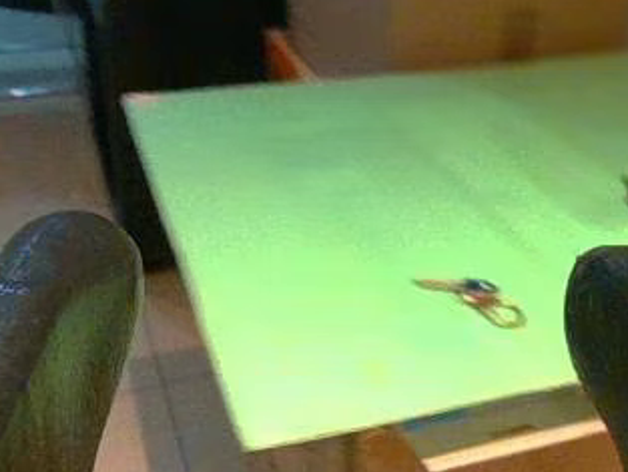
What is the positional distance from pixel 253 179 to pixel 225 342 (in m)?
0.194

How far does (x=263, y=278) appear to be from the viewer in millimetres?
510

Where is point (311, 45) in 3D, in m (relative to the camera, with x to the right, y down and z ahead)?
(-0.002, -0.251, 1.061)

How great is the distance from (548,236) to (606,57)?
0.422 m

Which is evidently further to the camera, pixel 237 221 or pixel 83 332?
pixel 237 221

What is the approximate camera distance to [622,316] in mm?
94

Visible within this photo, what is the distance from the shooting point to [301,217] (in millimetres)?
574

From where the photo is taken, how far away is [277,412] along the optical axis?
0.413m

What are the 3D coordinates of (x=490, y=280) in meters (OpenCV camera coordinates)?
(0.110, 0.027, 0.516)

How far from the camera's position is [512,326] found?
1.565 feet

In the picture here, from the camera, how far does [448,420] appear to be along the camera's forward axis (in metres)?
0.423

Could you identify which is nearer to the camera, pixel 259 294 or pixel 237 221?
pixel 259 294

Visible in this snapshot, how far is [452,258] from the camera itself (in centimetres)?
53.7

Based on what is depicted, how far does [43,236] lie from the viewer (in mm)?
90

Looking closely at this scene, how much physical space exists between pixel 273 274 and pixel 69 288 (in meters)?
0.434

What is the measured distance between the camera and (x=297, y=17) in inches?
43.00

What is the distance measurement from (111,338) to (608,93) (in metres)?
0.803

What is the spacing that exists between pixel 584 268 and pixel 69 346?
0.204ft

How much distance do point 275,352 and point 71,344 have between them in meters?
0.376

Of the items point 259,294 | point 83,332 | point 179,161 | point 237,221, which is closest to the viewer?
point 83,332

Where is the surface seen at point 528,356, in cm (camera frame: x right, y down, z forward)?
(11.8, 6.6, 45.5)

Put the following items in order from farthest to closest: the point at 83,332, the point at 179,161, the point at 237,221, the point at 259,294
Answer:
the point at 179,161 → the point at 237,221 → the point at 259,294 → the point at 83,332
